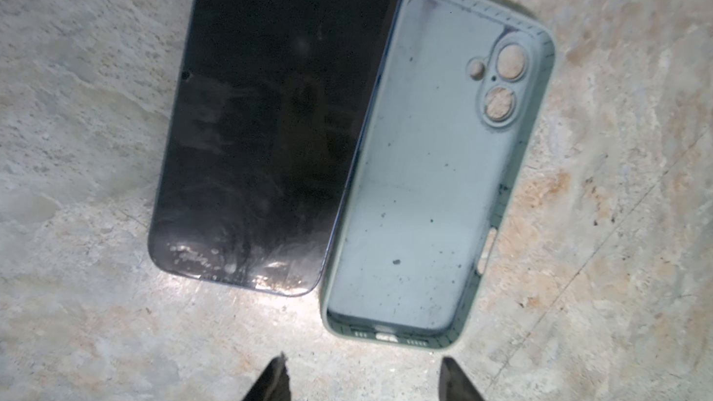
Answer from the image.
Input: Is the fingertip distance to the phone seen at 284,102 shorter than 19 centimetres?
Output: yes
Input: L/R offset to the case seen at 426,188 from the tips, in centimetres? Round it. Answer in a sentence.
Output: Compared with the fingertips, the case seen at 426,188 sits off to the side by 3 centimetres right.
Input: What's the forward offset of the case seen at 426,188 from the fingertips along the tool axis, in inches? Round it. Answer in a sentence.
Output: The remaining forward travel before the fingers are even with the case seen at 426,188 is 3 inches.
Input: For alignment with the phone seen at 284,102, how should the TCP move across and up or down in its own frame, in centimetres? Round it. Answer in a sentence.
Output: To line the gripper up with the phone seen at 284,102 in its own frame, it should move 3 centimetres left and 6 centimetres up.
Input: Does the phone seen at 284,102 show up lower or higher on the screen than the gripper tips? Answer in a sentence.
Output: In the shot, the phone seen at 284,102 appears higher than the gripper tips.
